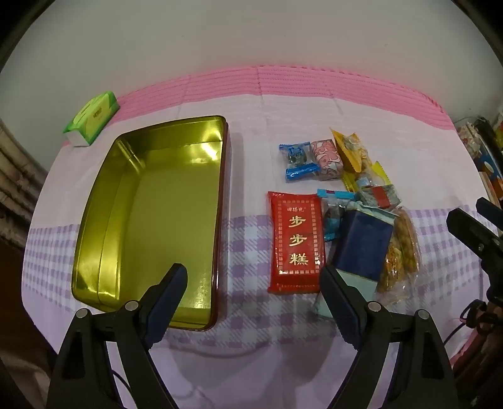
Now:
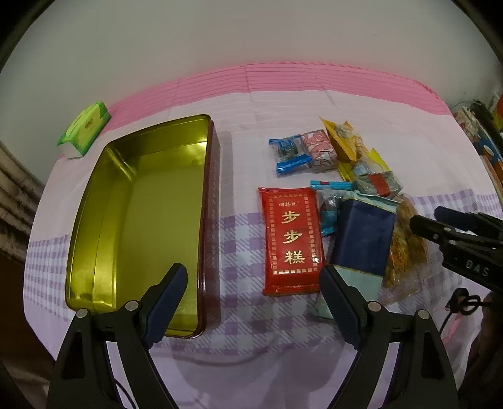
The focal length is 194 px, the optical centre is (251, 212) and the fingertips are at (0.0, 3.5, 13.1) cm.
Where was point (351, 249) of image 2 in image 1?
[351, 255]
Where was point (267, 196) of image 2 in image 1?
[276, 200]
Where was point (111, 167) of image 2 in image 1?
[121, 159]
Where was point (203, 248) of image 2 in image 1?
[217, 247]
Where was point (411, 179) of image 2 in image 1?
[411, 192]
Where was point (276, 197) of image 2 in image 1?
[285, 202]
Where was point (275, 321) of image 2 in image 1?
[277, 317]
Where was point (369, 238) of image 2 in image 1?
[367, 246]
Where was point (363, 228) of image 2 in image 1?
[362, 237]
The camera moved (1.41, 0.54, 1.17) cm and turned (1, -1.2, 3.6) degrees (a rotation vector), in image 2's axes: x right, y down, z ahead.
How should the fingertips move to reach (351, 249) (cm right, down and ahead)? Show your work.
Same point in image 1: (351, 255)
Lens distortion: too large to triangulate
Depth ~ 14.4 cm
Right of the camera ~ 8.3 cm
Down from the camera ~ 3.0 cm
From the fingertips = (right, down, depth) - fingertips = (8.3, 3.0, 14.4) - (0.0, 3.5, 13.1) = (8.3, -0.5, 1.3) cm
Would closing now pinch that exact spot? no
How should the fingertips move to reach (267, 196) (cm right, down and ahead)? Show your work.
Same point in image 1: (276, 200)
Lens distortion: too large to triangulate
Depth ~ 19.5 cm
Right of the camera = (x - centre x) * depth / focal length = (267 - 251) * 19.5 / 194 = 1.6 cm
Down from the camera = (y - centre y) * depth / focal length = (196 - 212) * 19.5 / 194 = -1.6 cm
From the fingertips = (right, down, depth) - fingertips = (1.6, -1.6, 19.5) - (0.0, 3.5, 13.1) = (1.6, -5.1, 6.4) cm
Would closing now pinch that exact spot? no
